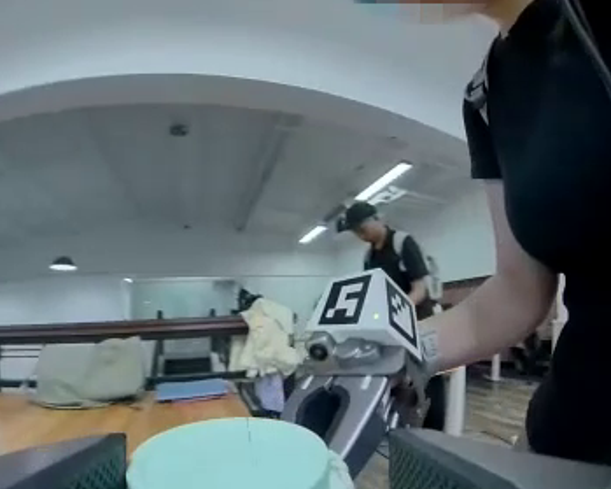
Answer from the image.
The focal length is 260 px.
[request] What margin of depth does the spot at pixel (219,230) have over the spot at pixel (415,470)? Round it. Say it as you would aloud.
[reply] Five hundred thirty-nine centimetres
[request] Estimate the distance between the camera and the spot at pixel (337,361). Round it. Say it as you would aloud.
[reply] Twenty-one centimetres
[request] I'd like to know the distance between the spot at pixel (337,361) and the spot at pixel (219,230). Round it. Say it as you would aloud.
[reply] Five hundred fifty-six centimetres
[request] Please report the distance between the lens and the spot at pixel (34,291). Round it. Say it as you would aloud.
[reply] Three hundred sixty-three centimetres
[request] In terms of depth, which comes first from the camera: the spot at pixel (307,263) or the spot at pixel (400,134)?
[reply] The spot at pixel (400,134)
